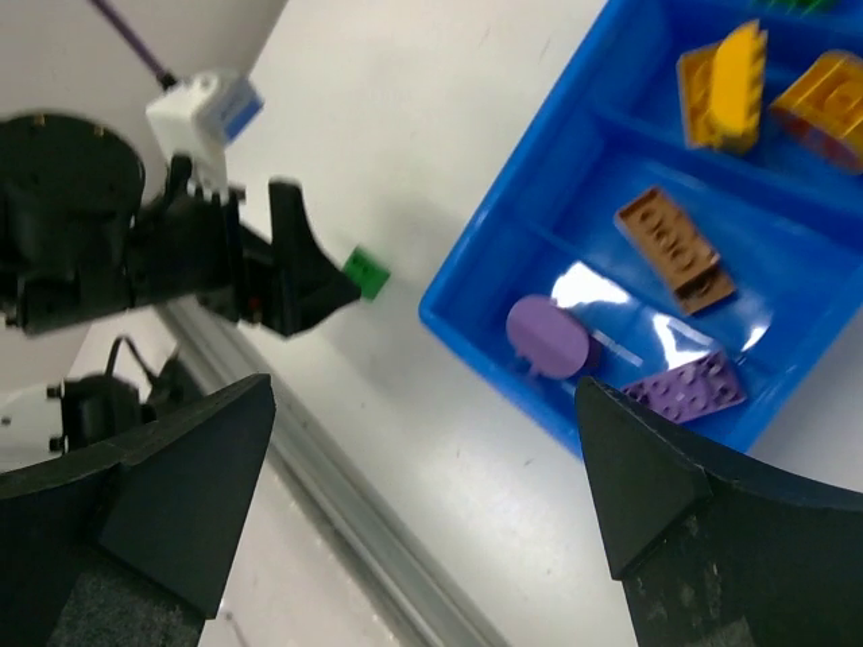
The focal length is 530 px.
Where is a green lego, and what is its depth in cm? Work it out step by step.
Pixel: (364, 270)
Endpoints: (348, 260), (381, 288)
Span in the image = √((381 - 348)² + (288 - 260)²) = 43 px
Real span ≈ 4.1 cm
Depth = focal length · real span / span in the image = 530 · 4.1 / 43 = 50.5 cm
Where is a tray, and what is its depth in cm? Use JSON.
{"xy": [780, 214], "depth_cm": 30.7}
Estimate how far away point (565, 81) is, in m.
0.315
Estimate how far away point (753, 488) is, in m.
0.072
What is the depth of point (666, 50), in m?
0.362
